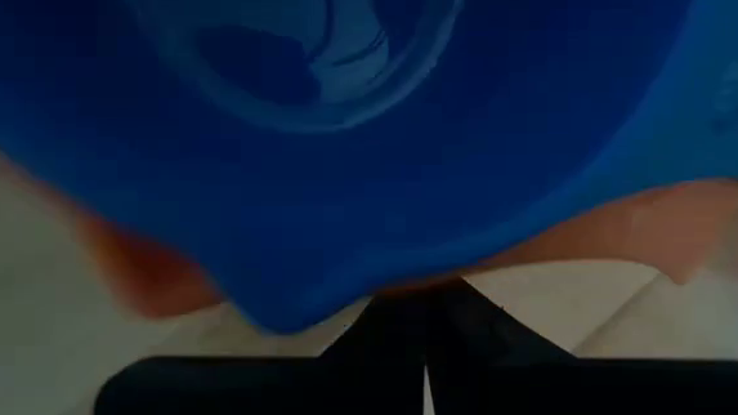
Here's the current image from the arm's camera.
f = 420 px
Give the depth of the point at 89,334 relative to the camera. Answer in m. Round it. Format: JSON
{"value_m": 0.09}
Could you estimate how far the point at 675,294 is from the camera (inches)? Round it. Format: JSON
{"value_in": 6}
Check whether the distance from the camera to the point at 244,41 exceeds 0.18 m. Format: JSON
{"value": false}
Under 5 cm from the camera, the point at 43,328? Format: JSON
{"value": false}
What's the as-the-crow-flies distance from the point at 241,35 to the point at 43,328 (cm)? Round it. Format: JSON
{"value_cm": 7}
